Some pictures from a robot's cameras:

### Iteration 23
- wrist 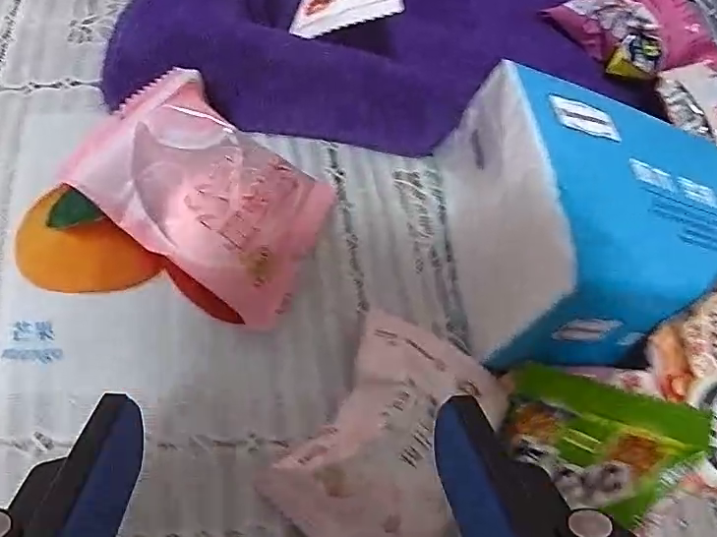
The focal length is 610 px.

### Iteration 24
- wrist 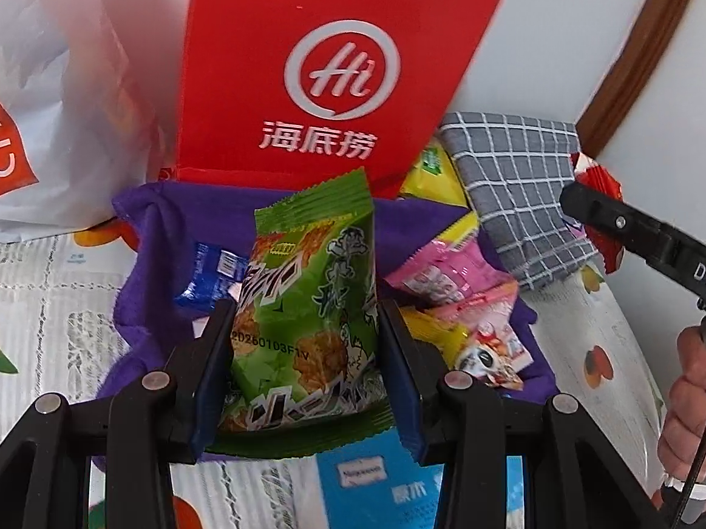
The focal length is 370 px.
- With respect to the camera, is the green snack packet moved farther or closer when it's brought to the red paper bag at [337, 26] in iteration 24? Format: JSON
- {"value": "farther"}
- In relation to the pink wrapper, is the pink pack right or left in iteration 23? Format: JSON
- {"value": "left"}

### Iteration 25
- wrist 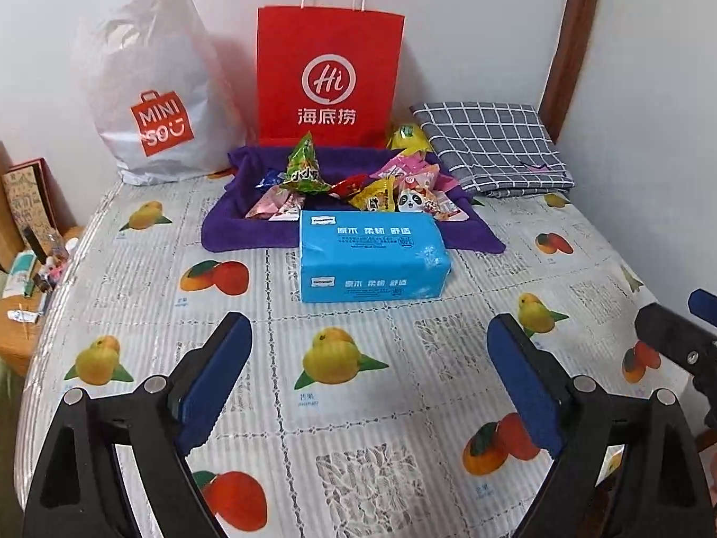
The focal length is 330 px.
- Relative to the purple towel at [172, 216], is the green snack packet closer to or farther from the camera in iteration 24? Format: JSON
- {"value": "closer"}
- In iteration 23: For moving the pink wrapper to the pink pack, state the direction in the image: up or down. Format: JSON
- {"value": "up"}
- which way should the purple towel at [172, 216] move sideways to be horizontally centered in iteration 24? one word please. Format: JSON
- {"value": "right"}
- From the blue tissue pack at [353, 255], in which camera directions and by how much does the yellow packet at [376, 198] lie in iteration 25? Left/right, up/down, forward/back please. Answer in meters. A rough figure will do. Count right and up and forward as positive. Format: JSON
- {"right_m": 0.02, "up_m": 0.07, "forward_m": 0.11}
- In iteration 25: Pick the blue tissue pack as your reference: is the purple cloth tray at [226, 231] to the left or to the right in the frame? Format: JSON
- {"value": "left"}
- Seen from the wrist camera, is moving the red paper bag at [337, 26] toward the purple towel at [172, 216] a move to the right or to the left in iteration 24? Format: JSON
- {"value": "left"}
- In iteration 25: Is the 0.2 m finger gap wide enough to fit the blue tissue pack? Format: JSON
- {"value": true}
